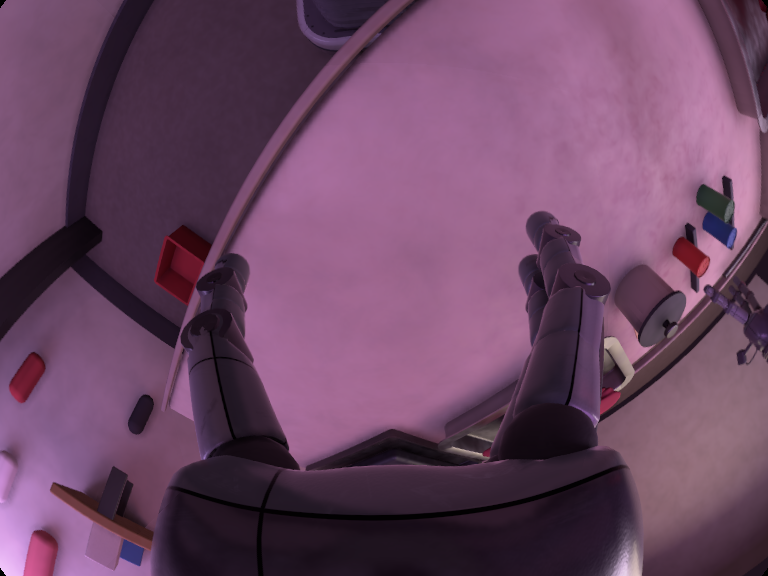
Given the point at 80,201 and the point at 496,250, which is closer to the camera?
the point at 496,250

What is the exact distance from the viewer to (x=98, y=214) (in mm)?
1151

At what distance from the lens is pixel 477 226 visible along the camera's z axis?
40.1 cm

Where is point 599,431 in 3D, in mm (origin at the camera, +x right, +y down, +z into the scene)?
(2924, 1947, 2766)

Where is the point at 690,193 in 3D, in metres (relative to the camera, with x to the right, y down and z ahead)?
(0.649, -0.200, 0.329)

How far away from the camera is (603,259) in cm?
43.0

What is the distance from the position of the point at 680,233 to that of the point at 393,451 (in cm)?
95.1

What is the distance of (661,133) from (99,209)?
2.472 meters

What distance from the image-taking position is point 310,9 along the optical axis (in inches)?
22.53

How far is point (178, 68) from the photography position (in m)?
0.788

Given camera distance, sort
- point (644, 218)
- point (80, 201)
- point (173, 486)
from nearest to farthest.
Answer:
point (173, 486) → point (644, 218) → point (80, 201)

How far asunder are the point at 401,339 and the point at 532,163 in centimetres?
37.8

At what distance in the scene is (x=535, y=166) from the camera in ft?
1.128

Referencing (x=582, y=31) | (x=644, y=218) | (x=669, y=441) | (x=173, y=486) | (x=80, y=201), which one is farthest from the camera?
(x=669, y=441)

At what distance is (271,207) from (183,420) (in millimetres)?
1698

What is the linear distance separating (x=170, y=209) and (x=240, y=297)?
5.245 ft

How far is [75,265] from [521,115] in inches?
101.54

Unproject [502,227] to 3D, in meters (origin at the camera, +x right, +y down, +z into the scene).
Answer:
(0.179, -0.091, 0.401)

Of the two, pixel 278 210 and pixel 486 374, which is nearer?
pixel 278 210

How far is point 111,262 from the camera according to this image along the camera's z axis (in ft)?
4.466

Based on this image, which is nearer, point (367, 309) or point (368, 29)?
point (368, 29)

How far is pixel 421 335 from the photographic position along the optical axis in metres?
0.528

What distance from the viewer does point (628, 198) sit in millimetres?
357
